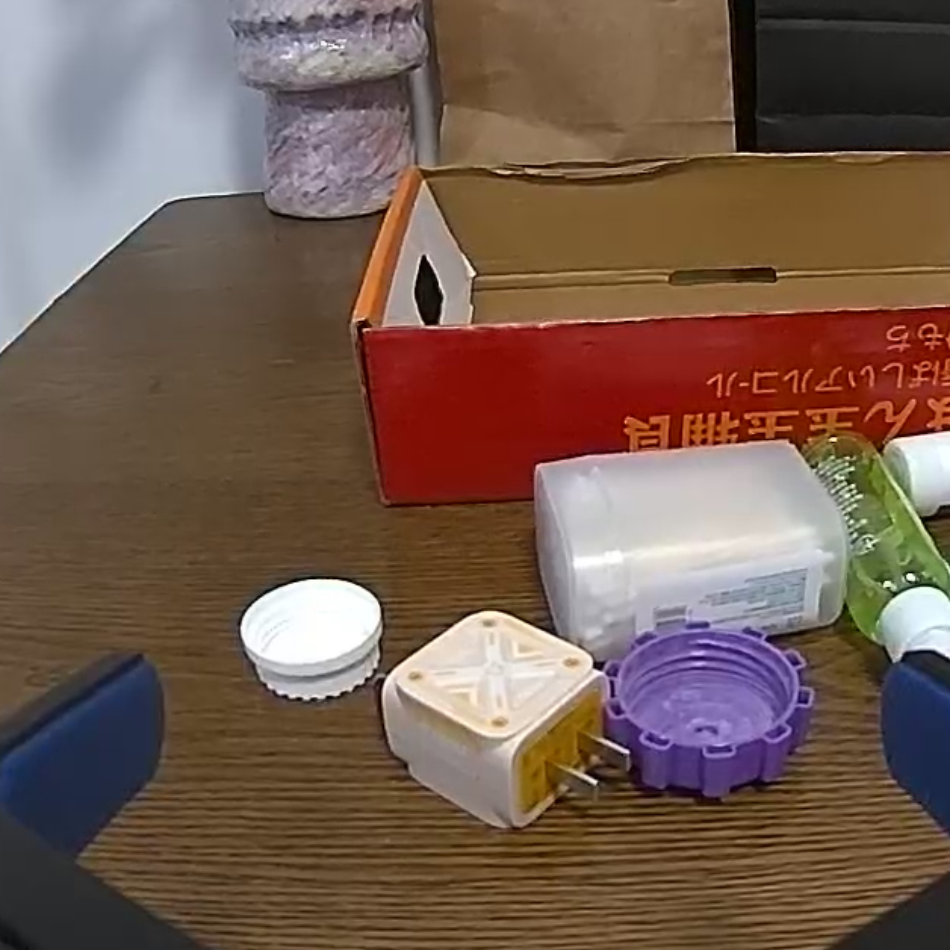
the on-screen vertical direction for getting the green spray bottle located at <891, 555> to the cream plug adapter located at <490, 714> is down
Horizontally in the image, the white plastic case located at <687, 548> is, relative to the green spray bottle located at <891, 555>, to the left.
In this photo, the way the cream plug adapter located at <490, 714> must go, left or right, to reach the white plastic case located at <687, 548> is right.
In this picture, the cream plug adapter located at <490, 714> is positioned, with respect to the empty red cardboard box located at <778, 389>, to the left.
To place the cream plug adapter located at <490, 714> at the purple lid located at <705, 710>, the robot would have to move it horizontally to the right in the image.
